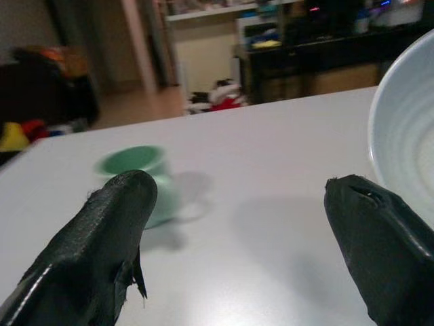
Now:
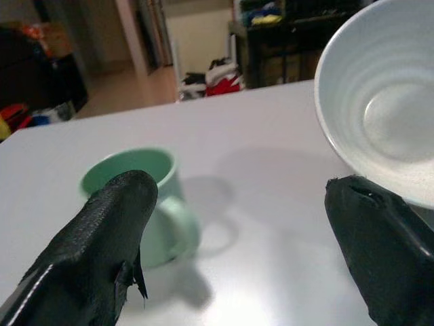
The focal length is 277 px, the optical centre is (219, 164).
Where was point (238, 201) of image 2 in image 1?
[219, 191]
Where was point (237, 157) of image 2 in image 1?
[222, 159]
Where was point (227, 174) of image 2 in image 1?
[213, 171]
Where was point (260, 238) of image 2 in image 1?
[232, 216]
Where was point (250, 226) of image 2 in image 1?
[226, 208]
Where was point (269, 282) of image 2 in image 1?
[234, 244]
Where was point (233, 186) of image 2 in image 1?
[216, 180]
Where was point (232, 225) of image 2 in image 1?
[212, 208]
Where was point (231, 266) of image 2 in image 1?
[207, 235]
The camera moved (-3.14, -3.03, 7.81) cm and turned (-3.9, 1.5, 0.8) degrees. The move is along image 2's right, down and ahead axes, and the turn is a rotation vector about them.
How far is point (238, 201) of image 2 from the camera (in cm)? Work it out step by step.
Match in image 1: (219, 191)
Lens distortion: small
Corrected for the turn = (219, 191) rotated by (3.9, -1.5, -0.8) degrees = (212, 172)
Shift in y = 172 - 201 = -29 px
Pixels from centre = 172 - 164 = 8 px
Depth = (focal length * move down - pixels from centre * move ahead) / shift = (277 * (-3.03) - 8 * 7.81) / (-29) = (-839.31 - 62.48) / (-29) = -901.79 / (-29) = 31.1 cm
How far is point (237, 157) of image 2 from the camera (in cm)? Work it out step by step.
Match in image 1: (222, 159)
Lens distortion: small
Corrected for the turn = (222, 159) rotated by (3.9, -1.5, -0.8) degrees = (215, 140)
Shift in x = 215 - 237 = -22 px
Pixels from centre = 215 - 219 = -4 px
Depth = (focal length * move right - pixels from centre * move ahead) / shift = (277 * (-3.14) - (-4) * 7.81) / (-22) = (-869.78 - (-31.24)) / (-22) = -838.54 / (-22) = 38.1 cm
